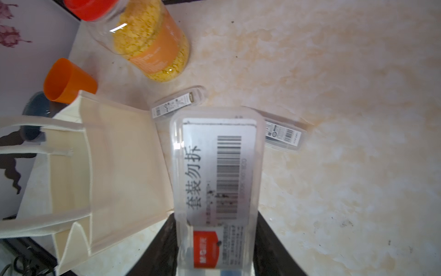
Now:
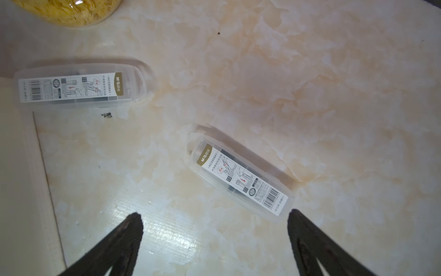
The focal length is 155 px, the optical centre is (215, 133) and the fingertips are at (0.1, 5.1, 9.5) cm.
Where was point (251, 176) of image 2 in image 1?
[271, 124]
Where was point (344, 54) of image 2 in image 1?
[322, 35]
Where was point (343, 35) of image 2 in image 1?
[317, 25]
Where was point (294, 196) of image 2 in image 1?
[310, 134]
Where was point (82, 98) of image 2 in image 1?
[176, 108]
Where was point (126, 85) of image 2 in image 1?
[194, 97]
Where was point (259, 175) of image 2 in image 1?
[277, 123]
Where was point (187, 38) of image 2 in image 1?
[220, 65]
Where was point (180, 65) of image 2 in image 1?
[219, 80]
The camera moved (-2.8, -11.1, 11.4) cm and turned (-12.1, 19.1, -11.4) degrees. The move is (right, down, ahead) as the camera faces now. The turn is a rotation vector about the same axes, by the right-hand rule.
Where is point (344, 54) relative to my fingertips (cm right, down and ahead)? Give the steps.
Match in image 1: (322, 35)
Lens distortion: small
With the camera's turn undone = (322, 35) rotated by (12.1, -19.1, 11.4) degrees = (286, 25)
Shift in x = 286 - 344 = -58 px
Pixels from centre = 286 - 215 = 71 px
Depth = (focal length * move right - pixels from centre * move ahead) / shift = (155 * (-2.8) - 71 * 11.4) / (-58) = (-434 - 809.4) / (-58) = -1243.4 / (-58) = 21.4 cm
Right of the camera ≈ 18.0 cm
Down from the camera ≈ -10.2 cm
From the fingertips = (right, down, depth) - fingertips = (18.0, -10.2, 21.4) - (0.1, 5.1, 9.5) = (17.9, -15.3, 11.9) cm
Between the fingers? no
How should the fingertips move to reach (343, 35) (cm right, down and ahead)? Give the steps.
Match in image 1: (317, 25)
Lens distortion: small
With the camera's turn undone = (317, 25) rotated by (12.1, -19.1, 11.4) degrees = (285, 12)
Shift in x = 285 - 343 = -58 px
Pixels from centre = 285 - 215 = 70 px
Depth = (focal length * move right - pixels from centre * move ahead) / shift = (155 * (-2.8) - 70 * 11.4) / (-58) = (-434 - 798) / (-58) = -1232 / (-58) = 21.2 cm
Right of the camera ≈ 17.6 cm
Down from the camera ≈ -12.6 cm
From the fingertips = (right, down, depth) - fingertips = (17.6, -12.6, 21.2) - (0.1, 5.1, 9.5) = (17.5, -17.7, 11.7) cm
Between the fingers? no
